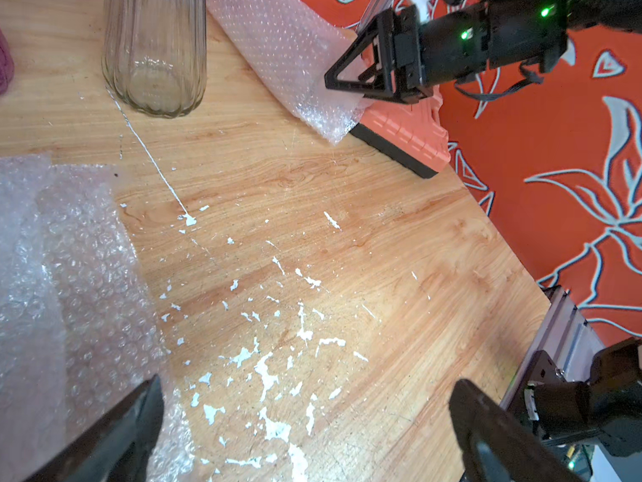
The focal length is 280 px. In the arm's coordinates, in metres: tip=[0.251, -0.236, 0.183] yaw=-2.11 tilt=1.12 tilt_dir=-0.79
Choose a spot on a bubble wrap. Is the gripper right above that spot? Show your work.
Bubble wrap: pixel (289, 43)
Spot straight below the gripper: (213, 417)
Error right in the picture ≈ 0.010 m
Error up in the picture ≈ 0.382 m
Picture right, in the arm's axes = (cos(yaw), sin(yaw)) = (cos(-2.11), sin(-2.11)) = (-0.513, -0.858)
Picture up, in the arm's axes = (-sin(yaw), cos(yaw)) = (0.858, -0.513)
Move = error right × picture right + error up × picture up = 0.010 × (-0.513, -0.858) + 0.382 × (0.858, -0.513) = (0.323, -0.205) m
Goal = tip + move = (0.251, -0.236) + (0.323, -0.205) = (0.574, -0.441) m
Distance to move = √(0.323² + (-0.205)²) = 0.383 m
Lined up (within 0.02 m)? 0.383 ≥ 0.02, so no
